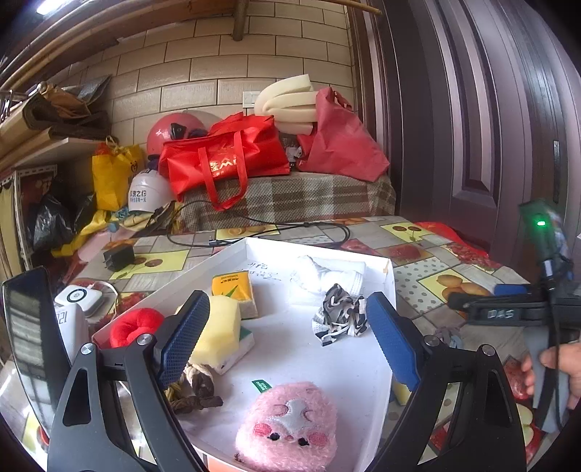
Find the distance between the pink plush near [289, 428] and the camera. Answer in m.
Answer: Close to 0.092 m.
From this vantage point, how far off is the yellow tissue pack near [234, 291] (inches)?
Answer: Estimated at 9.9 in.
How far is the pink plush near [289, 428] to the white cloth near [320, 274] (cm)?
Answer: approx 17.2 cm
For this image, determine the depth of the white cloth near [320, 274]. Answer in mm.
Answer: 247 mm, roughly.
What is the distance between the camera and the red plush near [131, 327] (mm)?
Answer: The depth is 156 mm.
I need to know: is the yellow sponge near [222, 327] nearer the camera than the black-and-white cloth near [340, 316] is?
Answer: Yes.
